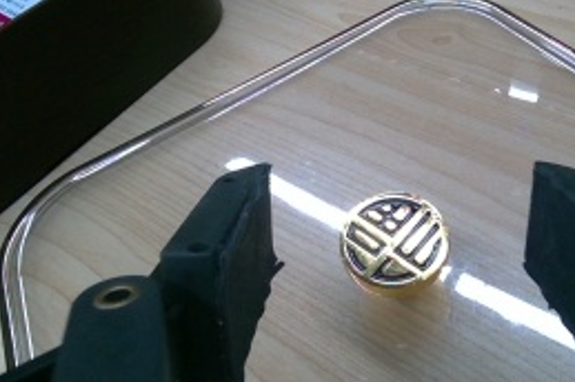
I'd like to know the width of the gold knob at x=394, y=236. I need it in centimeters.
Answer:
3 cm
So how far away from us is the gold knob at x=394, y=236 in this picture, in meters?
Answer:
0.14 m
